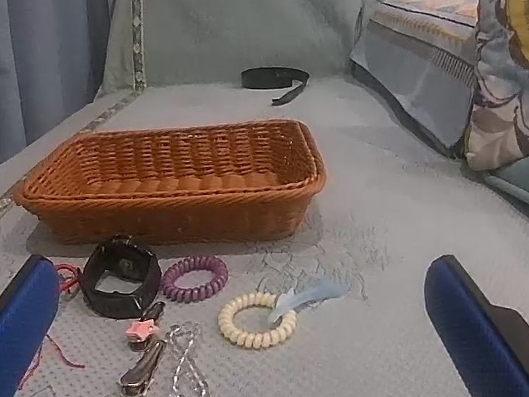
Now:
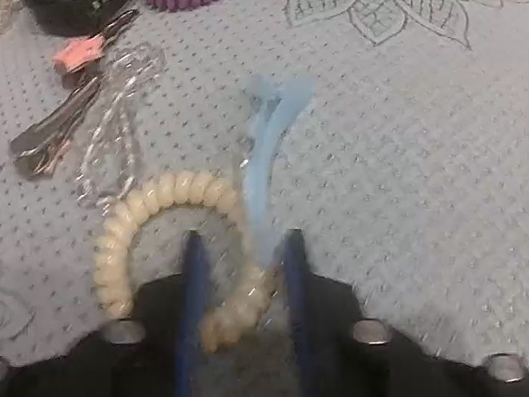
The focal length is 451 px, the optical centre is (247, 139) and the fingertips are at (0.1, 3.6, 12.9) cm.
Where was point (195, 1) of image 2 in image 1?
[202, 295]
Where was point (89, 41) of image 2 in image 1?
[146, 322]
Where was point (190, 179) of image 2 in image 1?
[237, 388]
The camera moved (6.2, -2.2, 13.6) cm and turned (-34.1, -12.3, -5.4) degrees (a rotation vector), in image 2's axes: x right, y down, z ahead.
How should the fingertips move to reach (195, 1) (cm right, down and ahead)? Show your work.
In image 1: (202, 295)
Lens distortion: small
Corrected for the turn = (202, 295) rotated by (34.1, 12.3, 5.4) degrees = (301, 17)
Disparity in x = 301 − 195 = 106 px
Pixels from centre = 301 − 247 = 54 px
Depth = (focal length × move right − pixels from centre × move ahead) ÷ disparity = (451 × 6.2 − 54 × 13.6) ÷ 106 = (2796.2 − 734.4) ÷ 106 = 2061.8 ÷ 106 = 19.5 cm
Right of the camera ≈ -2.3 cm
Down from the camera ≈ -6.2 cm
From the fingertips = (right, down, depth) − fingertips = (-2.3, -6.2, 19.5) − (0.1, 3.6, 12.9) = (-2.4, -9.8, 6.6) cm
Would closing now pinch that exact spot? no
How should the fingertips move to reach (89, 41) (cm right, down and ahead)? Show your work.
In image 1: (146, 322)
Lens distortion: large, but it mostly cancels out here
Corrected for the turn = (146, 322) rotated by (34.1, 12.3, 5.4) degrees = (246, 36)
Disparity in x = 246 − 89 = 157 px
Pixels from centre = 246 − 247 = -1 px
Depth = (focal length × move right − pixels from centre × move ahead) ÷ disparity = (451 × 6.2 − (-1) × 13.6) ÷ 157 = (2796.2 − (-13.6)) ÷ 157 = 2809.8 ÷ 157 = 17.9 cm
Right of the camera ≈ -6.7 cm
Down from the camera ≈ -4.1 cm
From the fingertips = (right, down, depth) − fingertips = (-6.7, -4.1, 17.9) − (0.1, 3.6, 12.9) = (-6.8, -7.7, 5.0) cm
Would closing now pinch that exact spot? no
